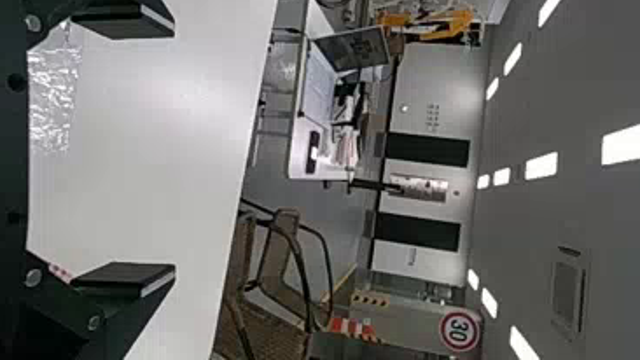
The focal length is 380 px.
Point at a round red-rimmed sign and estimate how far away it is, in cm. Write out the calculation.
Location: (457, 327)
Endpoints: (441, 331), (480, 331)
Size in pixels = 480 − 441 = 39 px
True size ≈ 44.0 cm
Distance = focal length × true size ÷ size in pixels = 380 × 44.0 ÷ 39 = 428.7 cm
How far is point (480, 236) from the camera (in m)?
8.421
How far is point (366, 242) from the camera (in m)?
9.565
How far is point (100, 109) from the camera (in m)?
0.351
